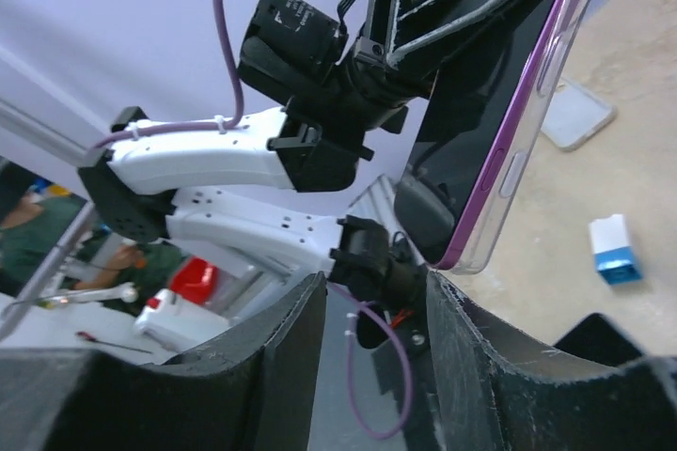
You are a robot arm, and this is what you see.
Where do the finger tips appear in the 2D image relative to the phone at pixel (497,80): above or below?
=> Below.
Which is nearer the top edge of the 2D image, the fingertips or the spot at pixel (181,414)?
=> The fingertips.
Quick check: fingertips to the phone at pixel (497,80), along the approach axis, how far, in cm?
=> 6.8
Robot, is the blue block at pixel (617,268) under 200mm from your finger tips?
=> No.
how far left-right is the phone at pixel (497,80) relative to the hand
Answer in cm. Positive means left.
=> -4.9
